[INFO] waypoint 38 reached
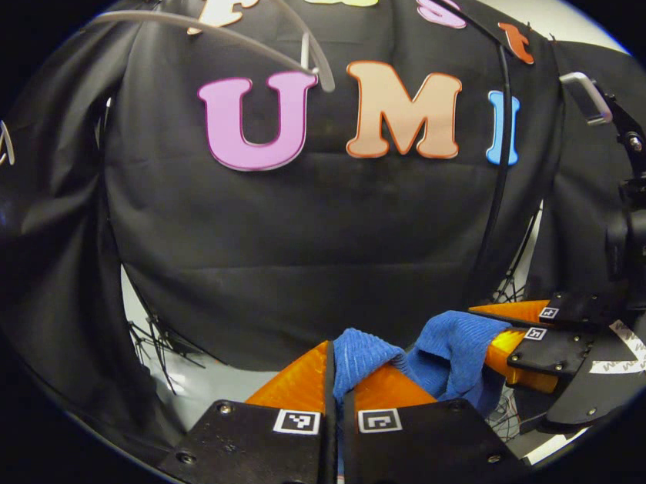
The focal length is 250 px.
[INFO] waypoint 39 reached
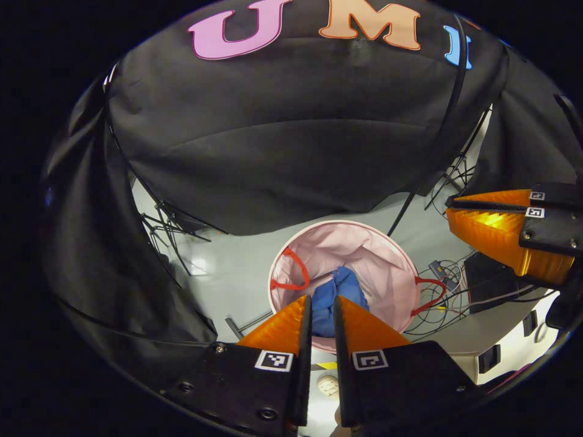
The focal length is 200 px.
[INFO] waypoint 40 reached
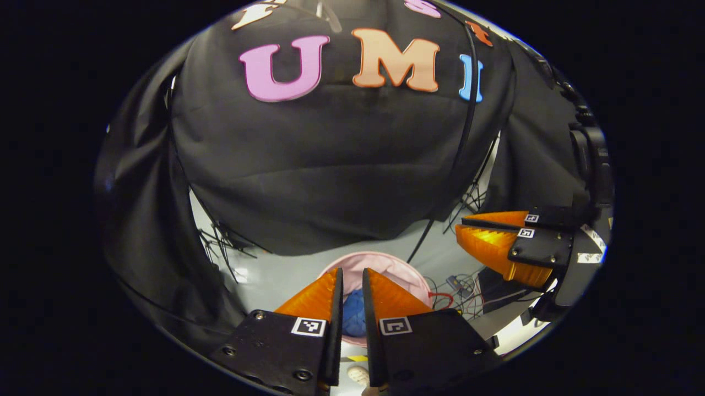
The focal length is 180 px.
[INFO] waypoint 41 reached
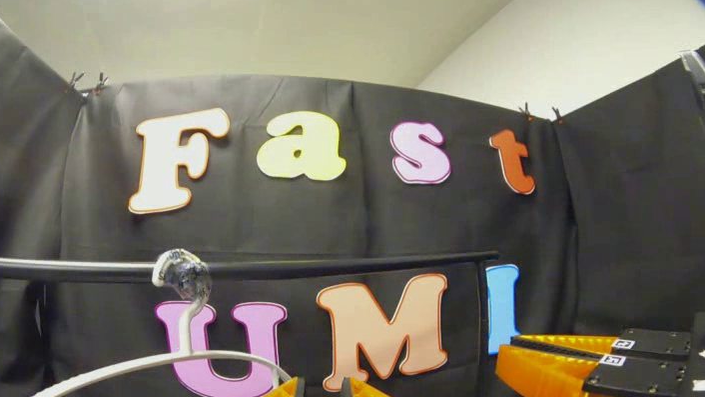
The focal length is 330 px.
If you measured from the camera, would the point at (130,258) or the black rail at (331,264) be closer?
The black rail at (331,264).

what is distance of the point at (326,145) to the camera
87.1cm.

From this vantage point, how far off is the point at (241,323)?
61.2cm.

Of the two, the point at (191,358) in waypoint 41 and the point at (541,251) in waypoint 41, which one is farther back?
The point at (541,251) in waypoint 41.

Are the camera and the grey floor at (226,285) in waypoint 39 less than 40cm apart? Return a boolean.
False

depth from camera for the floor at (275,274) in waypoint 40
79.5cm.

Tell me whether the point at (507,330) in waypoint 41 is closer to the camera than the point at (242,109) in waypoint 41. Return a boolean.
True

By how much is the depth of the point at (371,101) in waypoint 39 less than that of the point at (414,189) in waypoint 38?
16.6cm.

